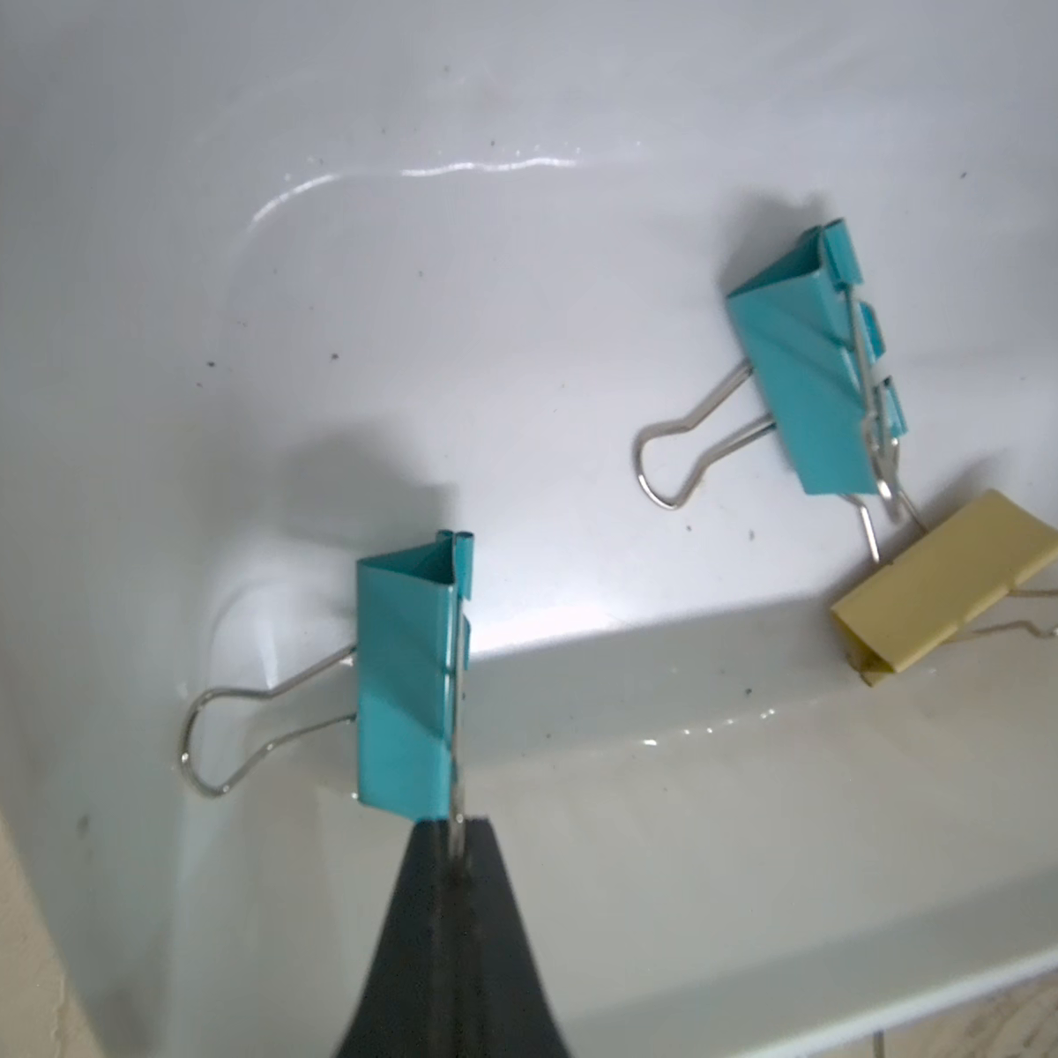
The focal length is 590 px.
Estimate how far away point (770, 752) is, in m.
0.159
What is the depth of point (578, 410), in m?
0.121
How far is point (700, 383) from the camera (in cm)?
12.5
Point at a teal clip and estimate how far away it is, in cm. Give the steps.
Pixel: (403, 677)
Endpoints: (403, 816), (415, 548)
Size in the image = √((415 - 403)² + (816 - 548)²) = 268 px
True size ≈ 5.4 cm
Depth = focal length × true size / size in the image = 590 × 5.4 / 268 = 11.9 cm
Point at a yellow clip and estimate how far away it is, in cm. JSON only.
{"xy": [948, 587], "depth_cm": 14.8}
